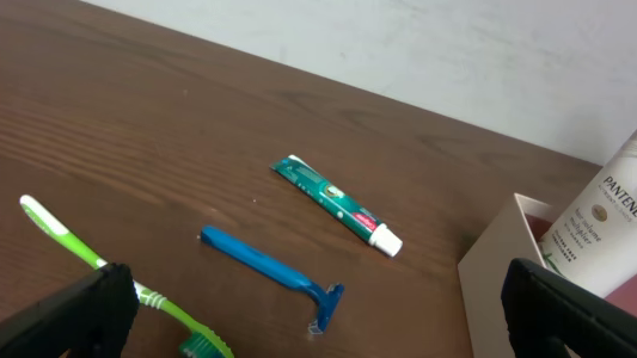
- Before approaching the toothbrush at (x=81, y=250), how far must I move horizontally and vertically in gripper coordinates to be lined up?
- Left 6.1 inches, down 4.2 inches
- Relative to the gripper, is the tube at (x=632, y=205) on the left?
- No
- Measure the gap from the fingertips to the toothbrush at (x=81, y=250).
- 9.0 inches
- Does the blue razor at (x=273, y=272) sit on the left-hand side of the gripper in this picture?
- Yes
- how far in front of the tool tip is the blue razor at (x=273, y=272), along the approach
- 5.5 inches
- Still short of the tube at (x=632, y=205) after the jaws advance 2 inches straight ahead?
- Yes
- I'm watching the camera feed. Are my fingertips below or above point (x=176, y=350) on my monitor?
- Above
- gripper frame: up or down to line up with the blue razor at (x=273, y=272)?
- Down
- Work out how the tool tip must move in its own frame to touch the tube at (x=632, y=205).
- Right 7.7 inches, down 2.5 inches, forward 4.8 inches
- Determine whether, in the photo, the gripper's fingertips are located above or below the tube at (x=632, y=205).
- Below
